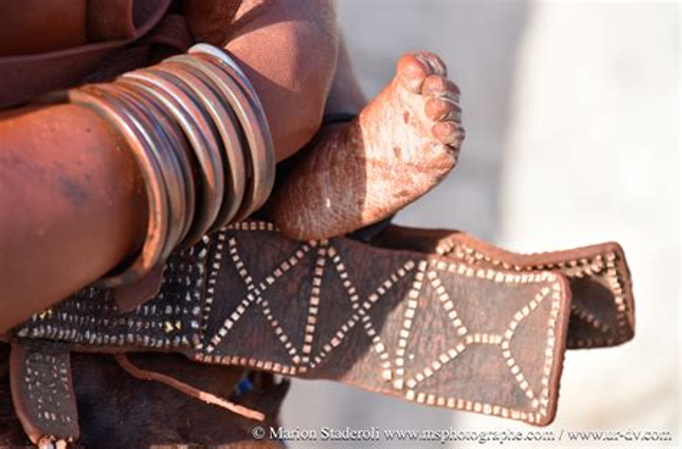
**Question:** Give me the width of the leather belt at (351, 317), please.
[A] 51 mm [B] 31 mm
**Answer:** A

